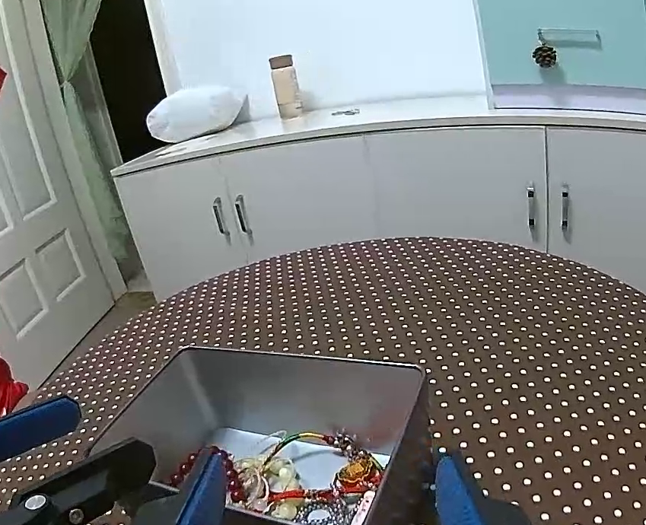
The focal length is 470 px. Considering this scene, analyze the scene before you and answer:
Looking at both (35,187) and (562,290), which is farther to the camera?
(35,187)

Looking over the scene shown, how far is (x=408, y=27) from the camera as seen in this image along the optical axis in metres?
1.237

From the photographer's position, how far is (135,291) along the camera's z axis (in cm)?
242.5

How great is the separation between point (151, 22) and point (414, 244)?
1564mm

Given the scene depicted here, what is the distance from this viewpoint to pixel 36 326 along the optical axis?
1788 mm

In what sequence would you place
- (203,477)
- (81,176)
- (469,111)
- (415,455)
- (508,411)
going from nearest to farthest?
(203,477) < (415,455) < (508,411) < (469,111) < (81,176)

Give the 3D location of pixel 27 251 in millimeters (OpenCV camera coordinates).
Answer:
(-1298, -101, 1792)

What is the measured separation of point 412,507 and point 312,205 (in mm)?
945

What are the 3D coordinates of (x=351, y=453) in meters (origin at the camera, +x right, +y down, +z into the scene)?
(0.015, 0.103, 0.241)

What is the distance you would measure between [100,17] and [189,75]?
35.72 inches

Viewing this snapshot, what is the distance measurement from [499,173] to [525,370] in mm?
704

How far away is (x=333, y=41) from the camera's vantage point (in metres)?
1.341

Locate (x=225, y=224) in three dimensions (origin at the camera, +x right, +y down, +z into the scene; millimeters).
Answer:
(-253, -105, 1217)

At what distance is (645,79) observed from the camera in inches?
30.29

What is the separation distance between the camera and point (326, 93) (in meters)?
1.427

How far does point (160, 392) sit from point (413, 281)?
255 millimetres

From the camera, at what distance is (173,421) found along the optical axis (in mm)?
248

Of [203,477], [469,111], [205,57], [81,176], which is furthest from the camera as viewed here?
[81,176]

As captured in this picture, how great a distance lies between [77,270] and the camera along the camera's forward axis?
82.99 inches

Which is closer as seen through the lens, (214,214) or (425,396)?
(425,396)

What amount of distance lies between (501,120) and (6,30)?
2115 millimetres

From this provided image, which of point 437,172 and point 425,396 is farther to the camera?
point 437,172

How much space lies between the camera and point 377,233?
1065 millimetres
